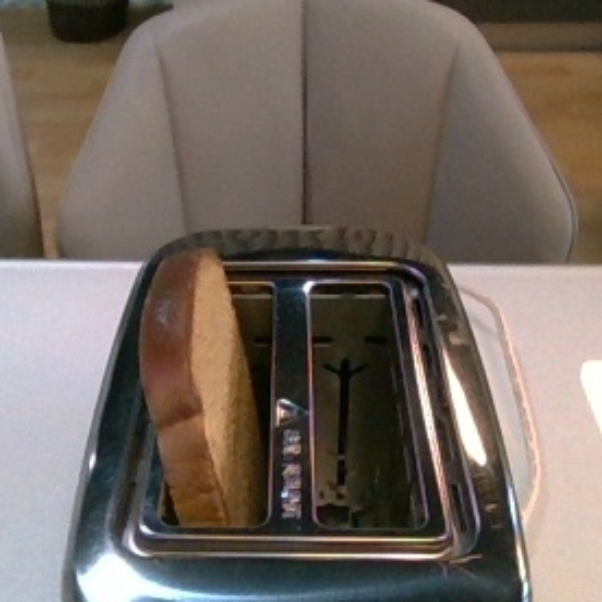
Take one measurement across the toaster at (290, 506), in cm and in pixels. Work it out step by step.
Real size ≈ 14.7 cm
Opposite edges: (75, 506), (515, 506)
Size in the image = 515 − 75 = 440 px
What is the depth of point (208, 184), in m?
0.892
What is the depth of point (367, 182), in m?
0.904
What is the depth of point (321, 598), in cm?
25.8
